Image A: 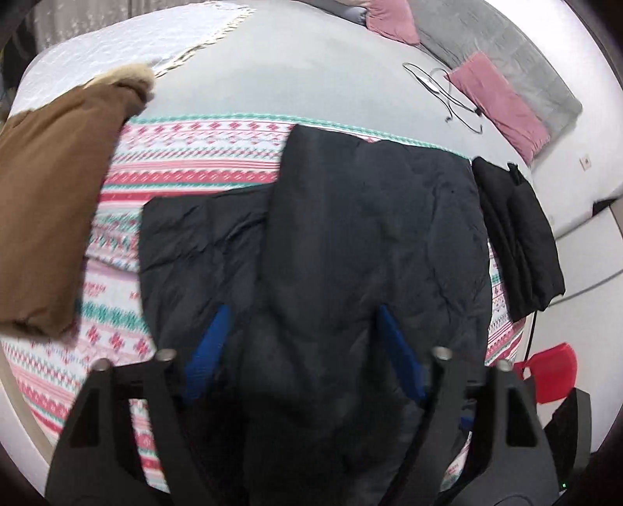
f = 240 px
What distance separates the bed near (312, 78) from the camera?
42.0 cm
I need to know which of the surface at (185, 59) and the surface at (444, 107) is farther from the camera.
the surface at (444, 107)
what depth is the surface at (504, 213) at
34.5 cm
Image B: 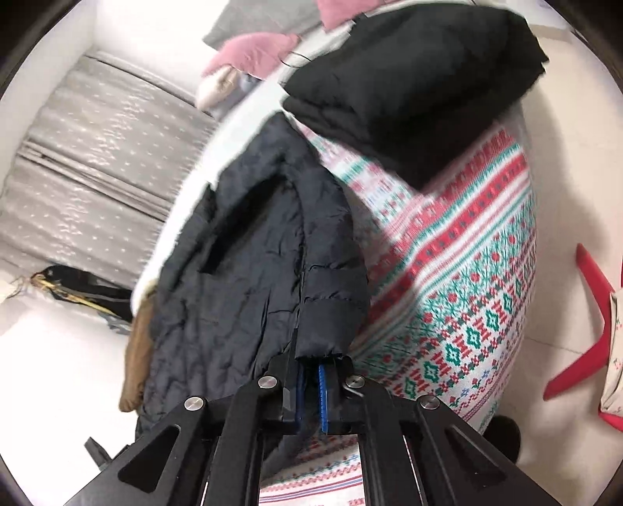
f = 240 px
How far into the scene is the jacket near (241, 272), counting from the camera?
28.7 cm
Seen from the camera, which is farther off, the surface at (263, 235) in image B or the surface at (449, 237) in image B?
the surface at (263, 235) in image B
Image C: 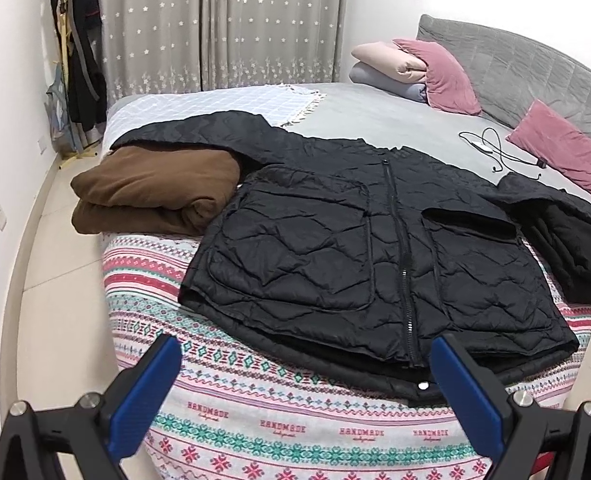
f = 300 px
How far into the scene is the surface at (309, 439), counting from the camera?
21.0 cm
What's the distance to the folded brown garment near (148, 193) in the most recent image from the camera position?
38.7 cm
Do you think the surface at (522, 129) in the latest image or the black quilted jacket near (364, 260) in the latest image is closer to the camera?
the black quilted jacket near (364, 260) in the latest image
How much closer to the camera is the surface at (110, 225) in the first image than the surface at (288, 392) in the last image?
5.3 cm
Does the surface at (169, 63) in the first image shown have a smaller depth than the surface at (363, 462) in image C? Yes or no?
no
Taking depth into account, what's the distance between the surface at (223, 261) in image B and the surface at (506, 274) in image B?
33.5 cm
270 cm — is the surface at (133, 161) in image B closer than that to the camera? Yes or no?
yes
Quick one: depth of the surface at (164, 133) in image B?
174.4 cm
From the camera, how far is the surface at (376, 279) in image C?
35.8 cm
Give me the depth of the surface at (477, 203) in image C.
52.2 cm
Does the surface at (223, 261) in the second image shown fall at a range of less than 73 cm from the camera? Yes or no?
yes
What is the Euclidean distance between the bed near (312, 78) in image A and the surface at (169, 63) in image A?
31.0 cm
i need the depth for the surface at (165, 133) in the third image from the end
26.8 cm
